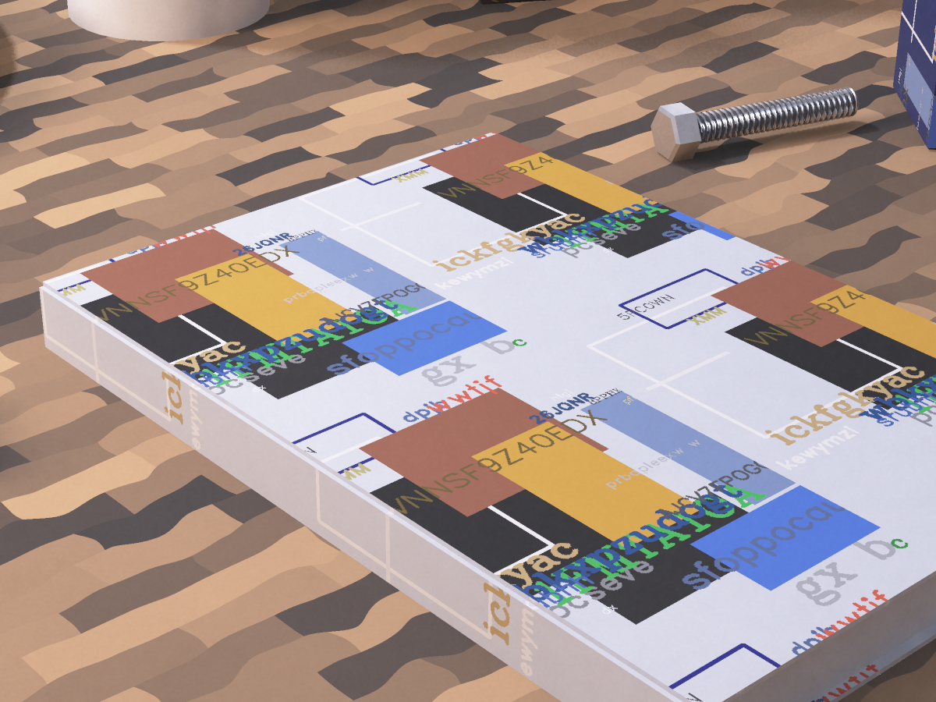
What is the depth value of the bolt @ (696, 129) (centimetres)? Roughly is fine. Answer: 50 centimeters
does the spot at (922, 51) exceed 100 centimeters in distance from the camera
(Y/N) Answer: N
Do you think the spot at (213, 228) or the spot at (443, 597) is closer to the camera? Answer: the spot at (443, 597)
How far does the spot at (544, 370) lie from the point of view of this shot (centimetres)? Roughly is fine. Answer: 38 centimeters
